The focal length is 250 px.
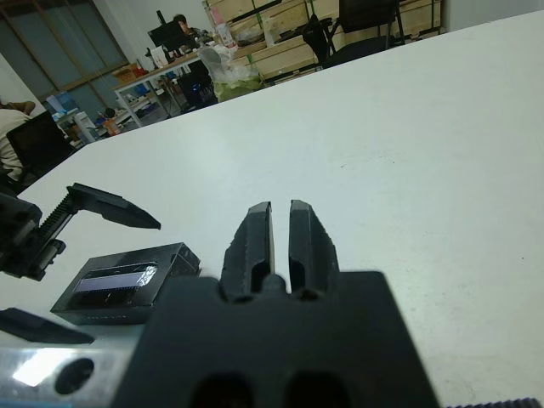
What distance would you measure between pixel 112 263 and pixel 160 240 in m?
0.058

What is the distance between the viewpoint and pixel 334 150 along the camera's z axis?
0.293m

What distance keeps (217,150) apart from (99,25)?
563.4 cm

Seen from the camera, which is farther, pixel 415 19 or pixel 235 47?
pixel 235 47

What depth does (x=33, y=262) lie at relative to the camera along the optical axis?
0.185 m

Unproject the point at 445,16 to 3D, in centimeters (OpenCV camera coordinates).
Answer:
(129.3, -158.2, 192.5)

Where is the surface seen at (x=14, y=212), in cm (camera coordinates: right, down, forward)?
(-18.7, -0.4, 17.2)

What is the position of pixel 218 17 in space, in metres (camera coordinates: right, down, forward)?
(-0.642, -2.084, 2.595)

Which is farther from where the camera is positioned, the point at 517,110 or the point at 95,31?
the point at 95,31

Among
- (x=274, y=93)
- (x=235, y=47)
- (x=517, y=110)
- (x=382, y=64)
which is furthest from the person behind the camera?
(x=235, y=47)

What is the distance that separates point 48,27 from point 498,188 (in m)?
5.574

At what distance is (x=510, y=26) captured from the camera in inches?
15.85

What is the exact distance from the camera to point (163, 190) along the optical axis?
367 mm

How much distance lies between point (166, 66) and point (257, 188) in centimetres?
373.7

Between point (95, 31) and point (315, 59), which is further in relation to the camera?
point (95, 31)

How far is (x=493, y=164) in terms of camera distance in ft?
0.650

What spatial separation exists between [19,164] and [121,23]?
136.09 inches

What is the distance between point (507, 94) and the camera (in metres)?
0.262

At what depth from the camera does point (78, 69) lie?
3.865 m

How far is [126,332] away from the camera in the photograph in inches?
7.56

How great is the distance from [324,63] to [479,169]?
7.210ft

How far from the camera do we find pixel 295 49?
2.271 meters

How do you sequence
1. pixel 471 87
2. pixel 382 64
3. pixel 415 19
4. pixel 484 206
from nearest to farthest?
1. pixel 484 206
2. pixel 471 87
3. pixel 382 64
4. pixel 415 19
